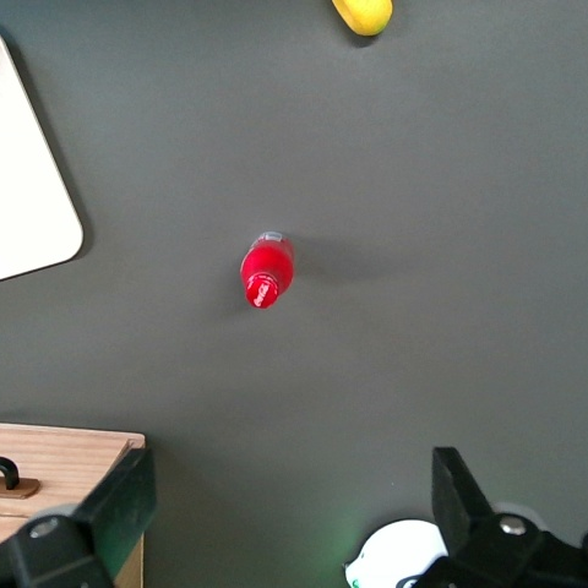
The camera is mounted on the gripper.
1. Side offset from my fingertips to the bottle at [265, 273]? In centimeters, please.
left by 3.9
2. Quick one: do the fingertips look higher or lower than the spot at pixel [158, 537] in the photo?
higher
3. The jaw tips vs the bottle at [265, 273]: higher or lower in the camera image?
lower
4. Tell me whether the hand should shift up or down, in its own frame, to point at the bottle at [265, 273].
up
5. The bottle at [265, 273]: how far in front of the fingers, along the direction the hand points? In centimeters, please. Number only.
28.1
